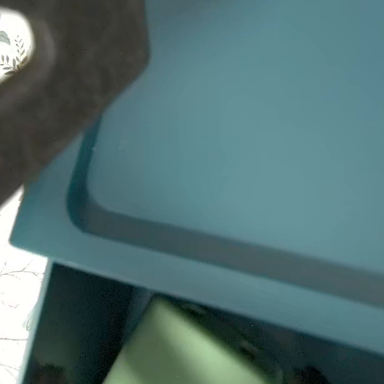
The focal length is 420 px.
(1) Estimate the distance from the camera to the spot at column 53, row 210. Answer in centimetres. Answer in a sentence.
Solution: Judging by eye, the spot at column 53, row 210 is 7.5 cm from the camera.
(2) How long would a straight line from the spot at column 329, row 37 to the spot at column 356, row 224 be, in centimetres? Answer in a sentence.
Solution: The spot at column 329, row 37 and the spot at column 356, row 224 sit about 3.3 cm from each other.
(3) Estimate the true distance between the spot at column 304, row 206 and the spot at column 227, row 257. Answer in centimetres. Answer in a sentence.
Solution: The distance of the spot at column 304, row 206 from the spot at column 227, row 257 is about 1.6 cm.
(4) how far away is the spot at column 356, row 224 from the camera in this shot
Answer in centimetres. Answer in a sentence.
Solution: Judging by eye, the spot at column 356, row 224 is 7.2 cm from the camera.
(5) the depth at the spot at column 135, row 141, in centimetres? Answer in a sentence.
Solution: The spot at column 135, row 141 has a depth from the camera of 7.9 cm.
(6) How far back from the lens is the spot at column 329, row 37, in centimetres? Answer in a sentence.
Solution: In camera coordinates, the spot at column 329, row 37 has a depth of 7.7 cm.
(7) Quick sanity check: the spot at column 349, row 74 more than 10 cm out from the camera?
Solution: No.
